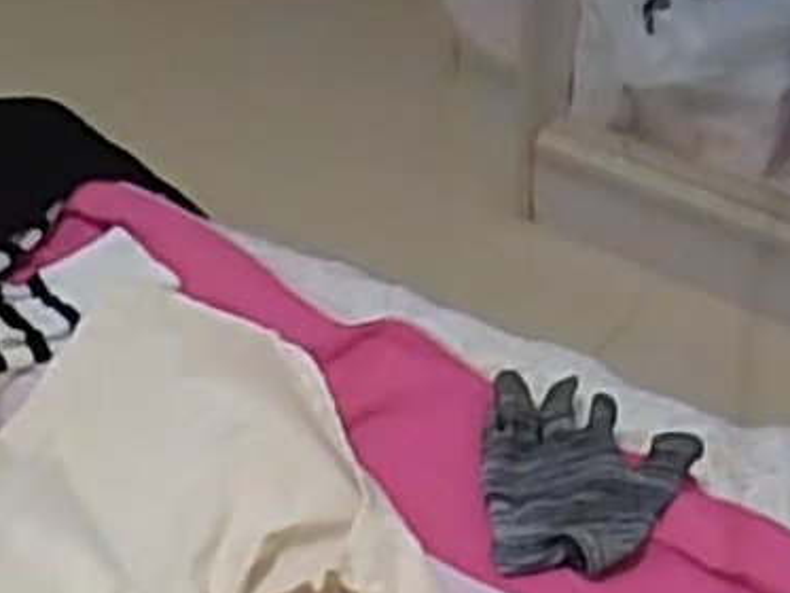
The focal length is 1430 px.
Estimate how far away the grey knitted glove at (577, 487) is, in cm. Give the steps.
Edges: (480, 453), (703, 453)
Real size ~ 12.7 cm
Apparent size = 703 - 480 = 223 px
Distance = focal length * real size / apparent size = 1430 * 12.7 / 223 = 81.4 cm
